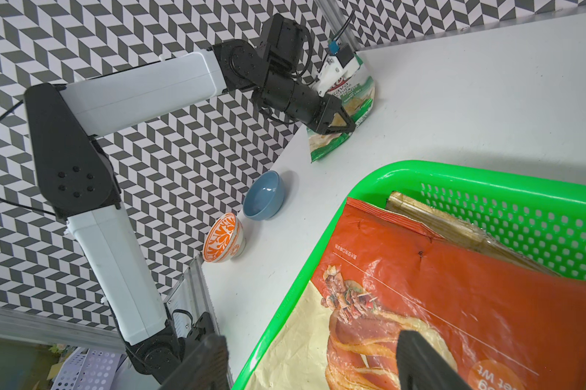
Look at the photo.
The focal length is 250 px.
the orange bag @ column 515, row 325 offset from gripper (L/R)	right: 12.3 cm
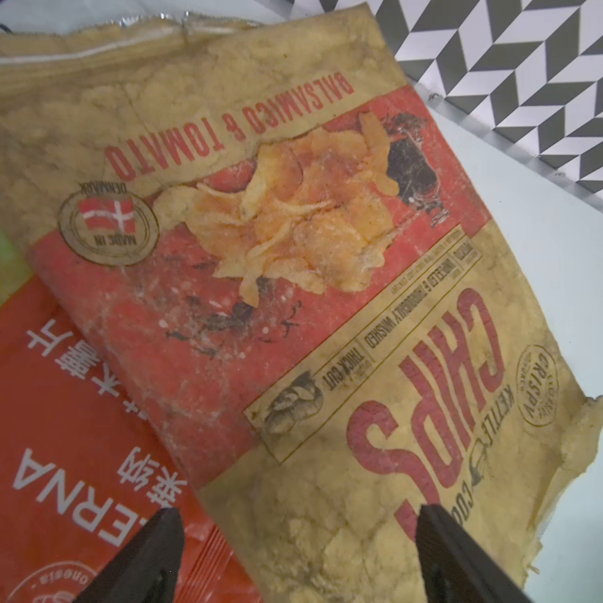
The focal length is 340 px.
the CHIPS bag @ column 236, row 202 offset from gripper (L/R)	left: 1.5 cm
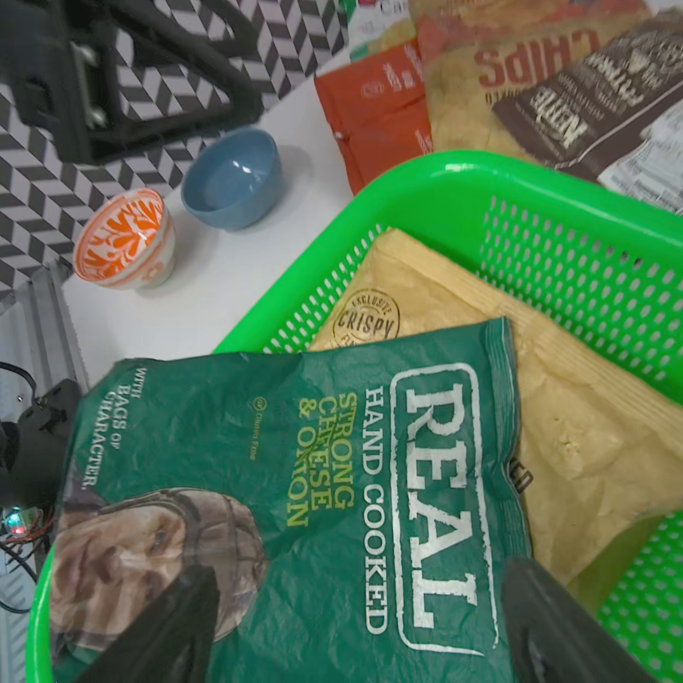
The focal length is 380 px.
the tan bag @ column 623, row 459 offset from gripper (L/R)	right: 12.0 cm
